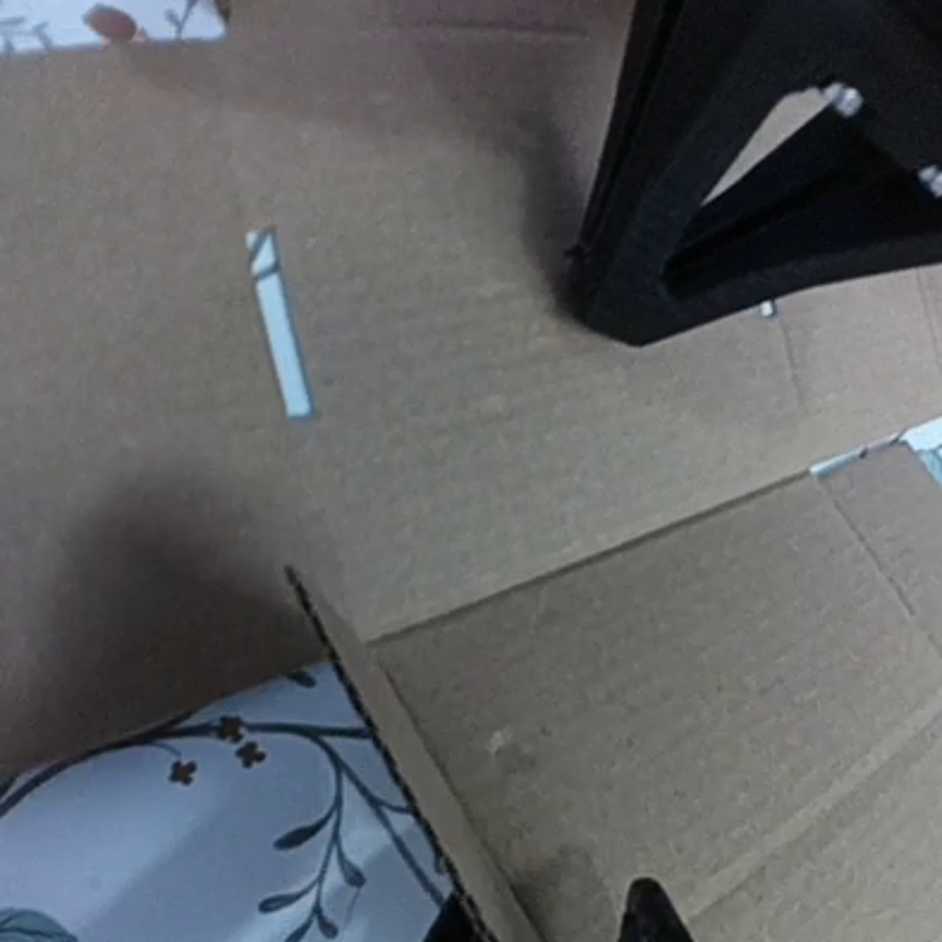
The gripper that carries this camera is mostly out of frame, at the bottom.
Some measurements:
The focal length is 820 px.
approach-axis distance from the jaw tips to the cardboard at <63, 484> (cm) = 2.7
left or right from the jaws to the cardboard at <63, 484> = left
